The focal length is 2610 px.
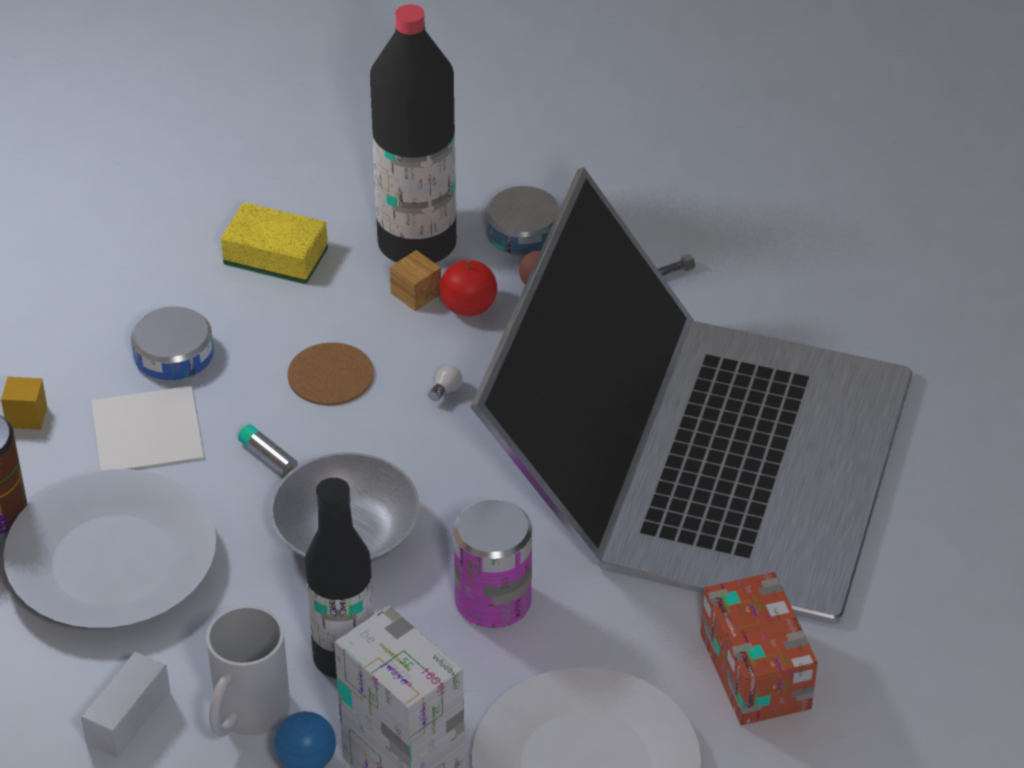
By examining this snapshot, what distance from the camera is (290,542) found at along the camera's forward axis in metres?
2.543

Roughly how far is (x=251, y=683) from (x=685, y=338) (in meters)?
0.666

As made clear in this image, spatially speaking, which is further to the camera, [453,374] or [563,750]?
[453,374]

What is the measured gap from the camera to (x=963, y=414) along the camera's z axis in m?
2.699

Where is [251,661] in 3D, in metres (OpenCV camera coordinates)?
(-0.243, 0.259, 2.434)

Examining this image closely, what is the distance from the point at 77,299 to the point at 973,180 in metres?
1.014

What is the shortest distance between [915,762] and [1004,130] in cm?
92.7

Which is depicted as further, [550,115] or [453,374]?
[550,115]

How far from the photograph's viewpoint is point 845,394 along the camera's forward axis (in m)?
2.702

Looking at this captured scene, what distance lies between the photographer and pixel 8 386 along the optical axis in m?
2.666

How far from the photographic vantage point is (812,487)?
260.9 cm

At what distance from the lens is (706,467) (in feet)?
8.619

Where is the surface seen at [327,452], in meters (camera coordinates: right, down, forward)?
(-0.188, 0.070, 2.659)

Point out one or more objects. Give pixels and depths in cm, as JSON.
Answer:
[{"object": "laptop", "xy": [685, 424], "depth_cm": 267.0}, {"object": "box", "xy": [758, 648], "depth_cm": 238.9}]

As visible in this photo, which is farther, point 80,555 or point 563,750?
point 80,555

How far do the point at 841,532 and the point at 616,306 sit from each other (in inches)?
12.95

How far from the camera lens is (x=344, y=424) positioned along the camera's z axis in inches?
105.79

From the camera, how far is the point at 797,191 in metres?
2.947
